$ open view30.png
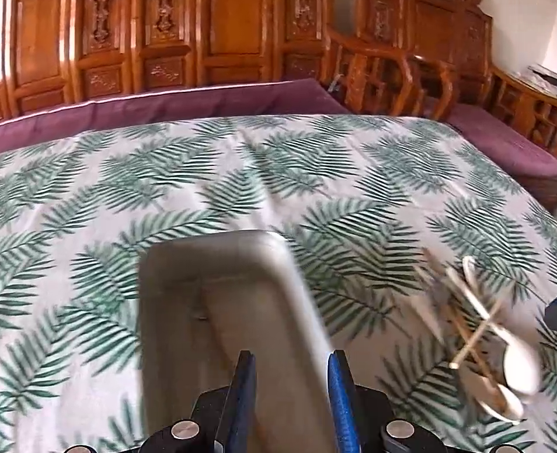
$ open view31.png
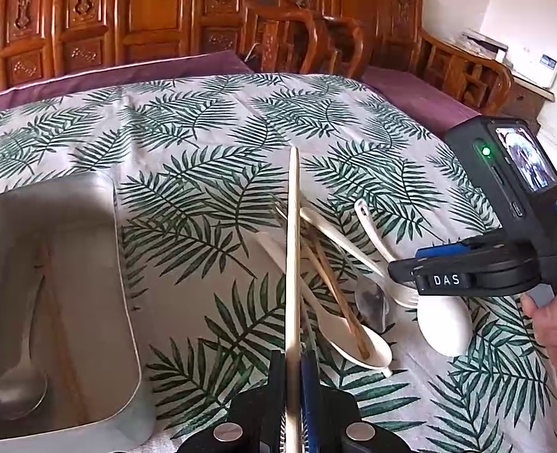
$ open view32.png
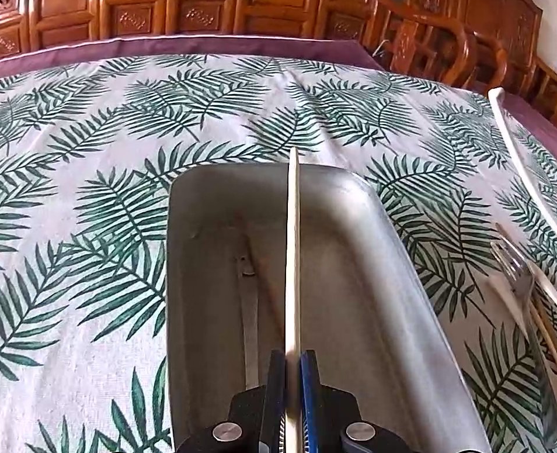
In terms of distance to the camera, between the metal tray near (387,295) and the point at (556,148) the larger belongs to the point at (556,148).
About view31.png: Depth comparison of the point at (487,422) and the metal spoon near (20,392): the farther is the point at (487,422).
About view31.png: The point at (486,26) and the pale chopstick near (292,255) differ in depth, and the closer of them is the pale chopstick near (292,255).
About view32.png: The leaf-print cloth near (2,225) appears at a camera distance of 8.7 inches.
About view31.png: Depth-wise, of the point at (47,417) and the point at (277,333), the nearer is the point at (47,417).
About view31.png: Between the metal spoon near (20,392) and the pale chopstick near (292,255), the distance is 7.0 inches.
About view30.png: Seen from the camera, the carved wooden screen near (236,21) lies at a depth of 43.1 inches.
